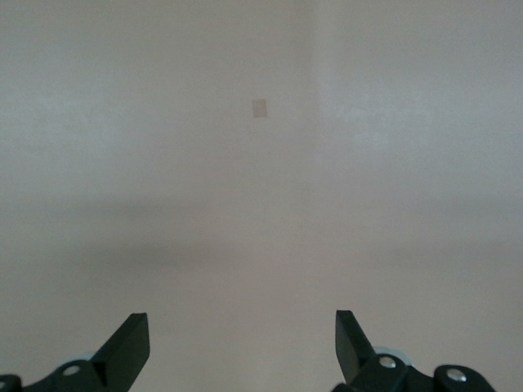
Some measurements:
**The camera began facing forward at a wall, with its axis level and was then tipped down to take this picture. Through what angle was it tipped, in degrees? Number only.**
81

